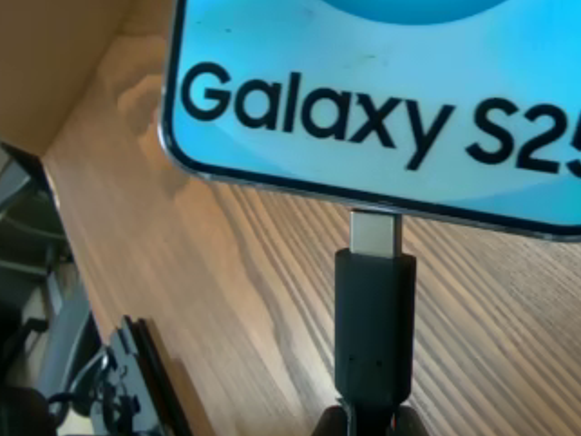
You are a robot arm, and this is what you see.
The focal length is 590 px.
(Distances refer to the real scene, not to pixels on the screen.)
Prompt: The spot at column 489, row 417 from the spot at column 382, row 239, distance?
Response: ~22.3 cm

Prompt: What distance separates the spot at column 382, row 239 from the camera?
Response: ~9.0 cm

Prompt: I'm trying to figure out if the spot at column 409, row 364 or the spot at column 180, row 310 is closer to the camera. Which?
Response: the spot at column 409, row 364

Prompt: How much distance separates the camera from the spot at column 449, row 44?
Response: ~7.8 cm

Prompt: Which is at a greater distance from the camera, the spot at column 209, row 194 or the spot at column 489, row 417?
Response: the spot at column 209, row 194

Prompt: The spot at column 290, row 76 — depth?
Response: ~8.7 cm

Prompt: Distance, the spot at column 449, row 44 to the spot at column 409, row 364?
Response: ~5.0 cm

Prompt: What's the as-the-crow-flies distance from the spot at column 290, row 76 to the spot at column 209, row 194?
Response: ~42.9 cm

